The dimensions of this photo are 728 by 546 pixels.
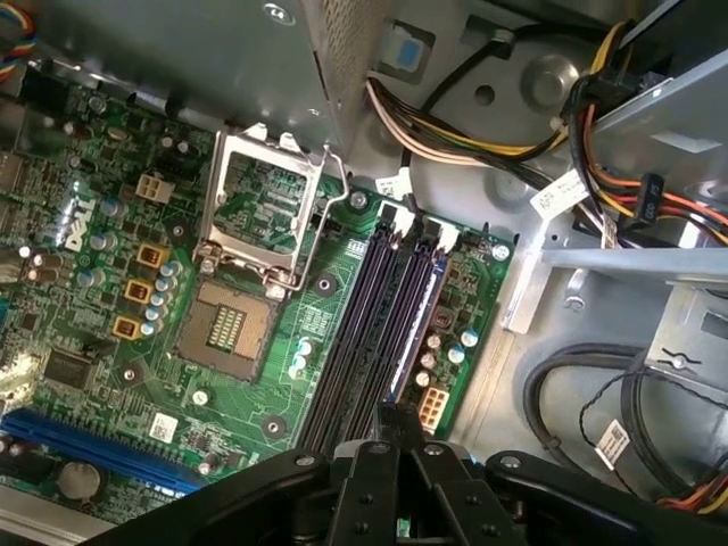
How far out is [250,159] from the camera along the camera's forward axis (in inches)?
8.36

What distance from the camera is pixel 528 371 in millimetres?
233

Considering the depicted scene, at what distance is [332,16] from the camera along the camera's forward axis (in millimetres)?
102

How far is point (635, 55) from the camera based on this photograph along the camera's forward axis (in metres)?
0.166

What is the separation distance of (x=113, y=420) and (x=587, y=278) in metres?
0.249

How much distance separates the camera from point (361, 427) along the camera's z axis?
215mm

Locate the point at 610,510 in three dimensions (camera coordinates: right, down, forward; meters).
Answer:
(0.048, 0.046, 0.087)

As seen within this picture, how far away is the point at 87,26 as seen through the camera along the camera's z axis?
0.463ft

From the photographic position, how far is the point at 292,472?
102 mm

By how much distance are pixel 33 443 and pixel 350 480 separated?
19.9 centimetres

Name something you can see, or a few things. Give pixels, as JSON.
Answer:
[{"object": "ram", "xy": [412, 319]}]

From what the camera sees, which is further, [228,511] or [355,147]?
[355,147]

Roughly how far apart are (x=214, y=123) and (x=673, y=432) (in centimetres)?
28.1

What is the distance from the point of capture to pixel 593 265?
168mm

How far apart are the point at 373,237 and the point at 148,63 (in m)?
0.111

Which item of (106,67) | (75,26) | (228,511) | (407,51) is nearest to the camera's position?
(228,511)

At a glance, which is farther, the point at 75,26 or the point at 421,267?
the point at 421,267

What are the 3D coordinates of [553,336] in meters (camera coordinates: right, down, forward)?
(0.098, 0.030, 0.232)
